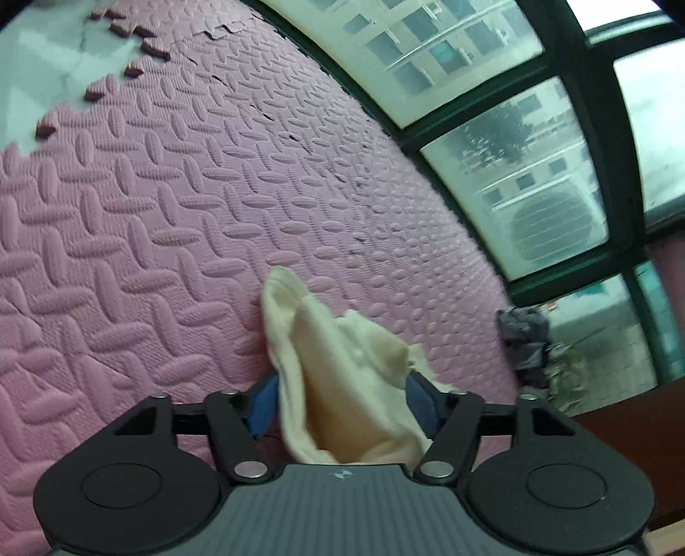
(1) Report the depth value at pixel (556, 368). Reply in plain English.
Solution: Pixel (556, 368) sits about 66.2 centimetres away.
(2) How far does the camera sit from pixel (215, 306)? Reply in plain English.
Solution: I'd estimate 18.6 centimetres.
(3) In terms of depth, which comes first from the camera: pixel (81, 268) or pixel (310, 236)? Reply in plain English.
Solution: Pixel (81, 268), I think.
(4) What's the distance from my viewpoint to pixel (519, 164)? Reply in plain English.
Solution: It's 62.3 centimetres away.
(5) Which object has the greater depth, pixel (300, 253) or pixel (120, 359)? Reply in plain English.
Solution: Looks like pixel (300, 253).
